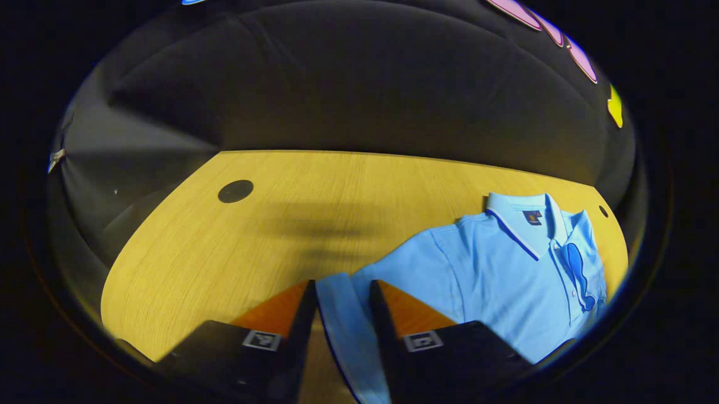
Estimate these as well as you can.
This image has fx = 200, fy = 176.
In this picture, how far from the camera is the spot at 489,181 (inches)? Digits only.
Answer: 11
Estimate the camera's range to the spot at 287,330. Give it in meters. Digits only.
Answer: 0.07
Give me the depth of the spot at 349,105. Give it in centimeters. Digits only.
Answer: 22
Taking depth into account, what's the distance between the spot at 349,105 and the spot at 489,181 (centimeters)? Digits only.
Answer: 24
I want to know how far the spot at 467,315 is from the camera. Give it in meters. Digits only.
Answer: 0.12
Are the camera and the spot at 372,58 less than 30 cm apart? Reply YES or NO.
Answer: YES
